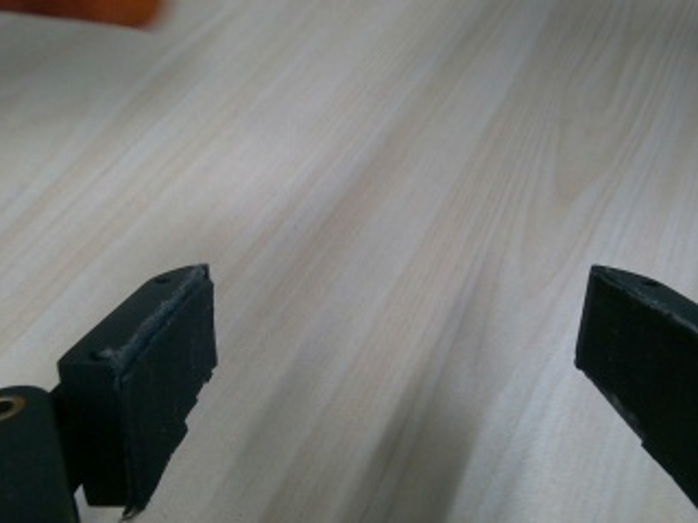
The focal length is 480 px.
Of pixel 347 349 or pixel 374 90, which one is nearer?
pixel 347 349

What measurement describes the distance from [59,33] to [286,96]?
96 millimetres

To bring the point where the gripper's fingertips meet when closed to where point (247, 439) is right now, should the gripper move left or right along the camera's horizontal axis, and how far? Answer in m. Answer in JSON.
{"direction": "left", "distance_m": 0.038}

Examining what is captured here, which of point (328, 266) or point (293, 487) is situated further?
point (328, 266)

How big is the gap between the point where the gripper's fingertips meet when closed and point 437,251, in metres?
0.048

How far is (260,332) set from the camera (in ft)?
0.456

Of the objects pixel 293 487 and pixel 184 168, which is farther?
pixel 184 168

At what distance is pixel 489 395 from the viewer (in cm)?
13.6

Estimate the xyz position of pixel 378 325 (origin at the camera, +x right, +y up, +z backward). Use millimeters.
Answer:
(9, -19, -143)

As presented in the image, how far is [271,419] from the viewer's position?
12.8cm

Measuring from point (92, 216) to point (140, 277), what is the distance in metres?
0.028

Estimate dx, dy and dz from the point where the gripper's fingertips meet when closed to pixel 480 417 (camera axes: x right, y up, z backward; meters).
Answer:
(0.026, -0.036, -0.019)

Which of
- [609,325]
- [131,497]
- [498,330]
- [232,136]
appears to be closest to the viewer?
[131,497]

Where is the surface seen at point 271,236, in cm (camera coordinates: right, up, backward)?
(-2.5, 0.8, -15.4)

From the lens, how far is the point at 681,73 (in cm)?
20.8

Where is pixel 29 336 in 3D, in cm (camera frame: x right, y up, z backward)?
(-9.0, -2.1, -13.3)

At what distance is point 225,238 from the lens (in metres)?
0.153

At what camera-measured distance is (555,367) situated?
14.1 cm

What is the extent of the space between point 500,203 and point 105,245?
0.132 meters

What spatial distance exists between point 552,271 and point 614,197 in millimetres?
44

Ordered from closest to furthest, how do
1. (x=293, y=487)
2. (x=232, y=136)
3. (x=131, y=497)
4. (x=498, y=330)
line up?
(x=131, y=497) < (x=293, y=487) < (x=498, y=330) < (x=232, y=136)

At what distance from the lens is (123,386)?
6.4cm

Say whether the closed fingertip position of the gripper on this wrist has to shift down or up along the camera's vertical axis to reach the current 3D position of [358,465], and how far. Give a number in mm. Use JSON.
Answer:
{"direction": "down", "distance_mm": 46}

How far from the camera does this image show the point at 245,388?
13.1 centimetres

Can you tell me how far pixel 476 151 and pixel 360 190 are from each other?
1.91 inches

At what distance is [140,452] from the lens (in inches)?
2.65

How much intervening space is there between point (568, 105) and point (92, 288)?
18.8 centimetres
